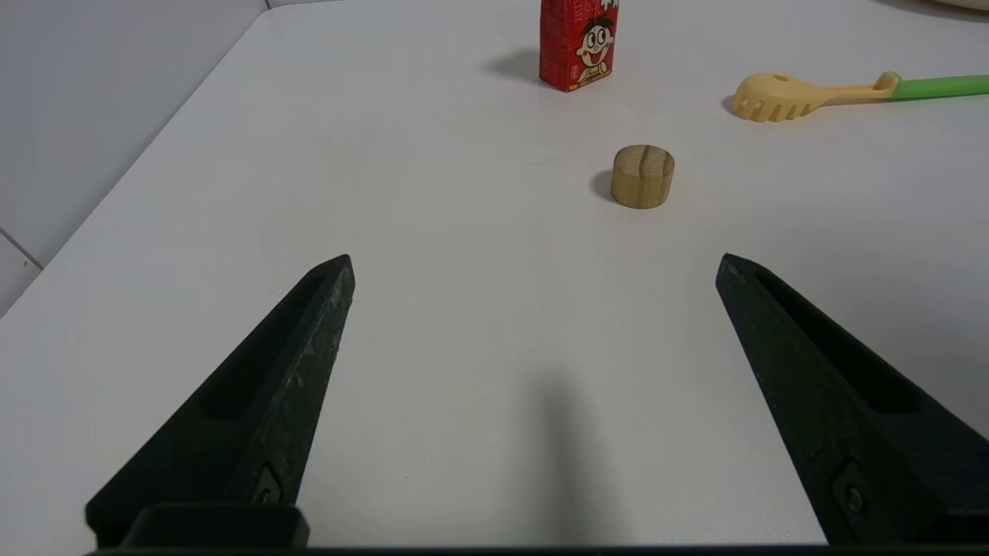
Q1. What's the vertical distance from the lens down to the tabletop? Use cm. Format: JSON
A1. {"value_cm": 17.8}

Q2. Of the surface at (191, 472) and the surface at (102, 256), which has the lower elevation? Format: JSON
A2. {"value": "surface at (102, 256)"}

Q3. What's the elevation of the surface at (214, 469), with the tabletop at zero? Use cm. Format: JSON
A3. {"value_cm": 11.5}

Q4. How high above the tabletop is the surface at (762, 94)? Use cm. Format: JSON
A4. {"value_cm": 1.6}

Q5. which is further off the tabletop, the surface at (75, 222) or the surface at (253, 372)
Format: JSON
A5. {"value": "surface at (253, 372)"}

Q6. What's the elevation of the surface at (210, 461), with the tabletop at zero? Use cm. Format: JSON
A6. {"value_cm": 11.5}

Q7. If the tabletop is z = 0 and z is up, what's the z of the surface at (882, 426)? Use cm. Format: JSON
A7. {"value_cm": 10.6}

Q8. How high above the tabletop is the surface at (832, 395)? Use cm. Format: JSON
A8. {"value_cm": 10.1}

